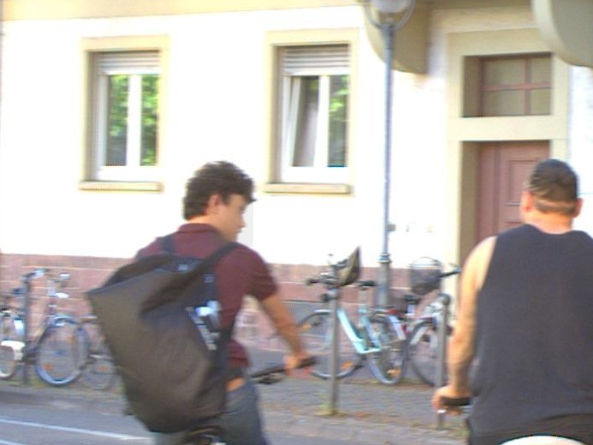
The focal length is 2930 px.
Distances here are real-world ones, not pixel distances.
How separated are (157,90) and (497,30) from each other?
217 inches

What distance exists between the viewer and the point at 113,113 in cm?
3481

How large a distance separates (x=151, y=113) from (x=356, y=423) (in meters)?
12.4

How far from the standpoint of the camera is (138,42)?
3451 centimetres

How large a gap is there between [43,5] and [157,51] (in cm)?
187

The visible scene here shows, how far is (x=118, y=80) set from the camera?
34.8 meters

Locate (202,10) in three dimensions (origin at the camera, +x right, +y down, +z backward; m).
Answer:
(-1.08, -2.41, -33.72)

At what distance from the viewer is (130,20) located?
113ft

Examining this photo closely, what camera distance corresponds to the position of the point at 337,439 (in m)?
21.9

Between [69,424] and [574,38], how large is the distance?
804 centimetres

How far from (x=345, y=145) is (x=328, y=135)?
74cm

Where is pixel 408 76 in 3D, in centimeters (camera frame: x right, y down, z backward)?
(120, -155, -3142)

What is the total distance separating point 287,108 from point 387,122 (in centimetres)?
161

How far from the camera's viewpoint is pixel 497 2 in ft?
99.6

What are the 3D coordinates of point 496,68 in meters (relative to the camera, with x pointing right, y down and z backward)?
(2.09, -1.59, -30.58)

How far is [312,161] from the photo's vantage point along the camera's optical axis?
32.8 m

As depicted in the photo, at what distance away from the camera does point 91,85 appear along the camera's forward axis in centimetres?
3494

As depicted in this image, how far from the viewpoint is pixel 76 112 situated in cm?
3514
